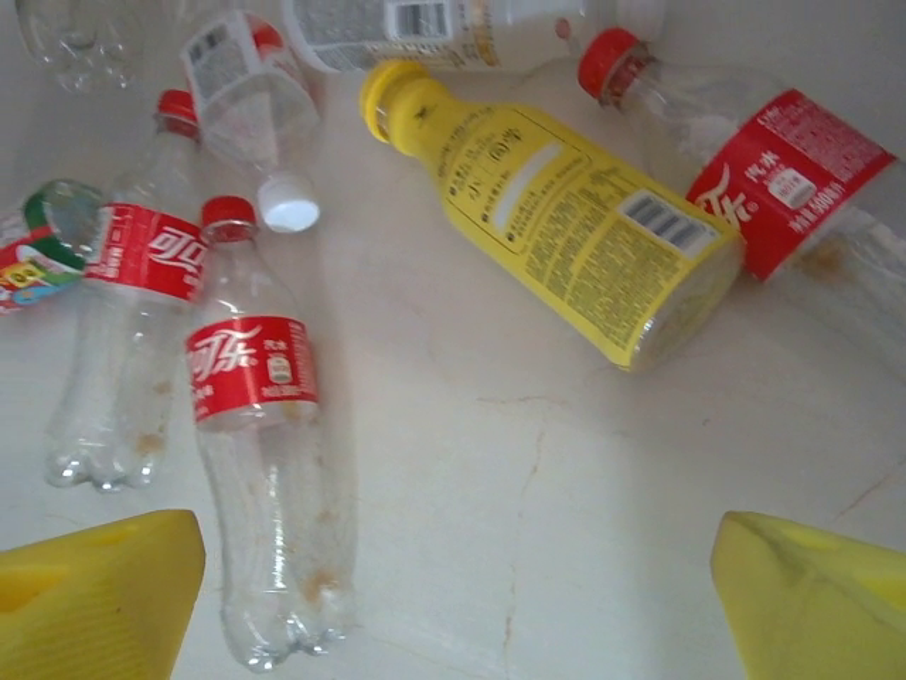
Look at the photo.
Suppose the picture is rotated 270 degrees counterclockwise. Is the yellow bottle located at (627, 261) then in the top or bottom half?
Bottom.
Suppose an object were set at the exact midpoint of the yellow bottle located at (627, 261) and the white cap located at (288, 204). Would it show up left of the yellow bottle located at (627, 261) in the image?
Yes.
Consider two claims. First: the white cap located at (288, 204) is farther from the lens than the yellow bottle located at (627, 261). Second: the yellow bottle located at (627, 261) is farther from the lens than the white cap located at (288, 204). Which one is wrong, the second claim or the first claim?
The second claim.
